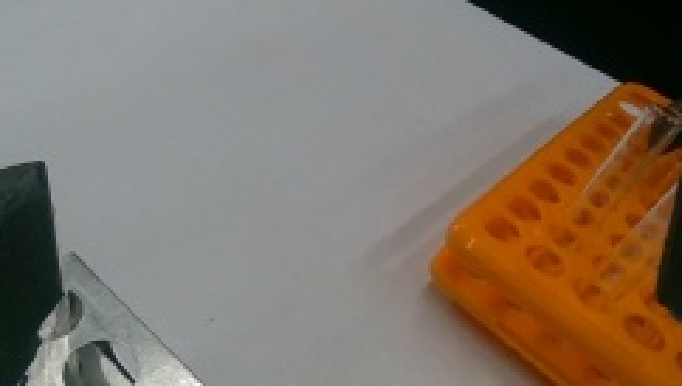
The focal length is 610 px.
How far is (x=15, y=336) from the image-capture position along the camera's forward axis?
75 mm

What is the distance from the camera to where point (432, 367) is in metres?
0.270

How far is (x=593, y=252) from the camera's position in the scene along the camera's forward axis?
11.04 inches

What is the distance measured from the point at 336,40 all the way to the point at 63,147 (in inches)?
9.22

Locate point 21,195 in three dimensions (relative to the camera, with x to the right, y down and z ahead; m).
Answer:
(-0.041, 0.000, 0.076)

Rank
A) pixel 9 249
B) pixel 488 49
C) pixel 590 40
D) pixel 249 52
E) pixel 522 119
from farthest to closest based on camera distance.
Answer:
pixel 590 40, pixel 488 49, pixel 522 119, pixel 249 52, pixel 9 249

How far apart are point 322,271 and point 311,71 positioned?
0.179 m

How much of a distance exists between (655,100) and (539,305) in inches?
9.11

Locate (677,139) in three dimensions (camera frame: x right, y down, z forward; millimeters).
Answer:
(166, -27, 315)

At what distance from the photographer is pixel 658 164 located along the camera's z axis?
32.0 cm

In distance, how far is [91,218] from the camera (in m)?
0.277

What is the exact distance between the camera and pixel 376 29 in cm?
49.8

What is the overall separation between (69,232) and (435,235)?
0.185 metres

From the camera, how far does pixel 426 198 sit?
0.354 m

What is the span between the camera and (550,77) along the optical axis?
1.681 feet

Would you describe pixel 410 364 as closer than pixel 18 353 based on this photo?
No

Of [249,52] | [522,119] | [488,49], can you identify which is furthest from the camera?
[488,49]

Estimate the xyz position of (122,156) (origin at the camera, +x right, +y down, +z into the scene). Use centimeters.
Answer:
(-11.5, -1.9, 31.3)

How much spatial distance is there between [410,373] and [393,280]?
0.164ft

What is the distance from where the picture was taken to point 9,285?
0.073 metres

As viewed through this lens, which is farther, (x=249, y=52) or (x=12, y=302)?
(x=249, y=52)

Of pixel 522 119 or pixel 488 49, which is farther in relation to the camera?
pixel 488 49

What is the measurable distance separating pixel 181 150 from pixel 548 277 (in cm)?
19.4
